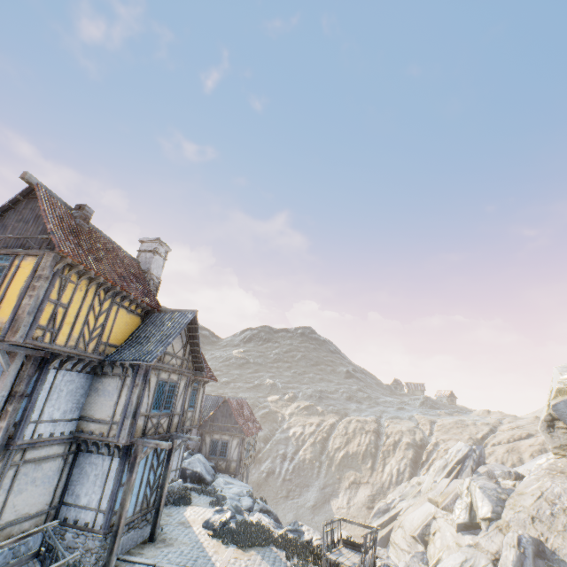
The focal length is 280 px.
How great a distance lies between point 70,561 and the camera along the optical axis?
25.3ft

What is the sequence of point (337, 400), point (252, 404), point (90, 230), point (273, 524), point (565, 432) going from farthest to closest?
1. point (337, 400)
2. point (252, 404)
3. point (565, 432)
4. point (273, 524)
5. point (90, 230)

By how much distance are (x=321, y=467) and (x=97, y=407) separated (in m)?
46.8

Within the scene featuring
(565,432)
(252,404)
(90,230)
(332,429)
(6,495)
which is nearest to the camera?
(6,495)

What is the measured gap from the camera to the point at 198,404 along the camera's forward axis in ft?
62.0

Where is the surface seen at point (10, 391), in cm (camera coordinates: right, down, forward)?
(-947, 373, 982)

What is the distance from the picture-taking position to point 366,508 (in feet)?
126

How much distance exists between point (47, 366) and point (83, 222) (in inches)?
239

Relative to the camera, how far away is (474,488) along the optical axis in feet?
94.4

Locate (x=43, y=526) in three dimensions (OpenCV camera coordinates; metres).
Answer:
(-7.27, 7.38, 8.60)

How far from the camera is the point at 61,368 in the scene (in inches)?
418

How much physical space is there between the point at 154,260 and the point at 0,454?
10968 millimetres

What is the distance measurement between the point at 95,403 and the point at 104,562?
211 inches

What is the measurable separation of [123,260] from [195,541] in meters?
13.7

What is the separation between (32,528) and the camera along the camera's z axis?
388 inches

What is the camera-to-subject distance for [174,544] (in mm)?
12164

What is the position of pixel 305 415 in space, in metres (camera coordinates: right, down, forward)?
(5.16, 31.27, 67.38)

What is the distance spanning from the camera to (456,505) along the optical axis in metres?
28.8

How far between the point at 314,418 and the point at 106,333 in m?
62.5

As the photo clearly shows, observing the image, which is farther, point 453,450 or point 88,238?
point 453,450

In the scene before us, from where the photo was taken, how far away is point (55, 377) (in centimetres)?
1042

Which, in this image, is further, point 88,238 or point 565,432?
point 565,432

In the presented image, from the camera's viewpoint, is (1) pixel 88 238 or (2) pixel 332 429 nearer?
(1) pixel 88 238
